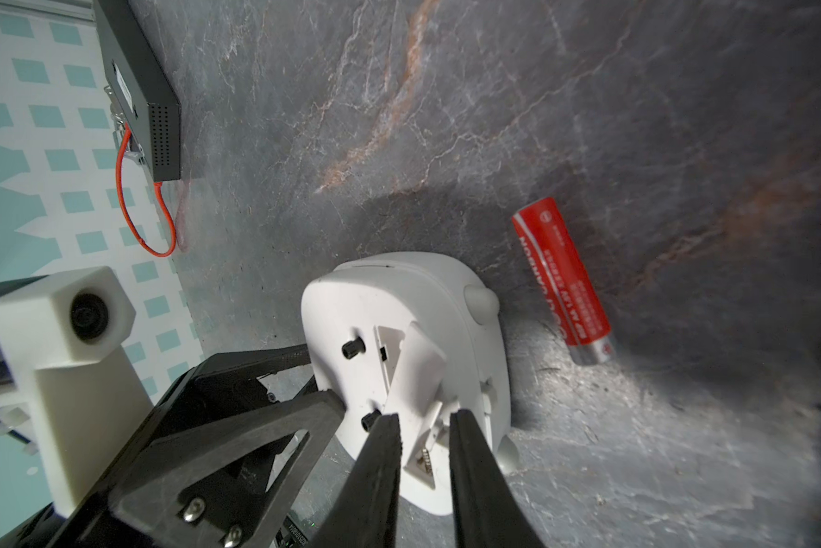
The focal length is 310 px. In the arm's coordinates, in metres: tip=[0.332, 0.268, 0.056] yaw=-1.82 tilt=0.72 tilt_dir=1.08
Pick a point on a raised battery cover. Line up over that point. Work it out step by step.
Raised battery cover: at (414, 371)
Spot straight below the gripper: (450, 415)
Offset right in the picture ≈ -0.011 m
Offset up in the picture ≈ 0.013 m
Picture right, in the arm's axes = (cos(yaw), sin(yaw)) = (cos(-1.82), sin(-1.82)) = (-0.247, -0.969)
Picture up, in the arm's axes = (-sin(yaw), cos(yaw)) = (0.969, -0.247)
Move = offset right · picture right + offset up · picture up = -0.011 · (-0.247, -0.969) + 0.013 · (0.969, -0.247) = (0.015, 0.007) m
Goal = tip + move = (0.332, 0.268) + (0.015, 0.007) = (0.347, 0.275) m
Length of the move = √(0.015² + 0.007²) = 0.017 m
Lined up to begin with (within 0.02 m)? 0.017 < 0.02, so yes
